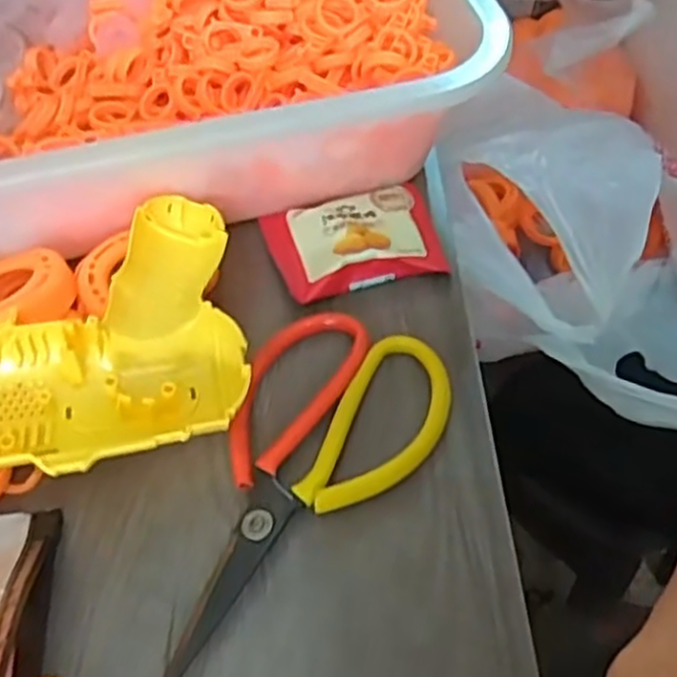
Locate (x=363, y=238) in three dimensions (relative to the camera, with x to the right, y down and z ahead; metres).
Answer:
(0.013, -0.050, 0.369)

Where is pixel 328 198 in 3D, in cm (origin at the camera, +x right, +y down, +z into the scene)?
(-0.5, -7.5, 39.6)

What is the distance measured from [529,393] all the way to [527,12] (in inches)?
20.14

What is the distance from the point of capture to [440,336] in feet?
1.160

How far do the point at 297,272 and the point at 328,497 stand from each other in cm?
11.8

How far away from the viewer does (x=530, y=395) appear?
0.594 metres

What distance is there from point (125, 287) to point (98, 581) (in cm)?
12.4

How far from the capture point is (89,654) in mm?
284

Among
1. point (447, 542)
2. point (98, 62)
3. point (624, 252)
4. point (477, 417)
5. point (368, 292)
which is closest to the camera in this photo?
point (447, 542)

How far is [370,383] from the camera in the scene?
0.339 metres

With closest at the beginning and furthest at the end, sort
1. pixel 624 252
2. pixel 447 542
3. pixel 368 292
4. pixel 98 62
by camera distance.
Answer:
1. pixel 447 542
2. pixel 368 292
3. pixel 98 62
4. pixel 624 252

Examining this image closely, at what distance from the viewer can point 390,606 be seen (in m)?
0.285

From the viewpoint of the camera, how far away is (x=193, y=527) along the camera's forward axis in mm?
313

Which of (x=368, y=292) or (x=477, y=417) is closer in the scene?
(x=477, y=417)

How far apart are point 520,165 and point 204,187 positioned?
256 millimetres

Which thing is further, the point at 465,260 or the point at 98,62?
the point at 465,260

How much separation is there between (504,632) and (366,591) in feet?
0.174

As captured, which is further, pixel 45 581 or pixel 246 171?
pixel 246 171

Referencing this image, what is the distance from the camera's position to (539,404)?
588mm

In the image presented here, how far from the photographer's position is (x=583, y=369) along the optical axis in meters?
0.506

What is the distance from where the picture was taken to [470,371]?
0.342 metres

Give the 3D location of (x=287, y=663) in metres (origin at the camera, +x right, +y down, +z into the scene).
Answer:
(-0.018, 0.116, 0.275)

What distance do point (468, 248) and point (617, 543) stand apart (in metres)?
0.259
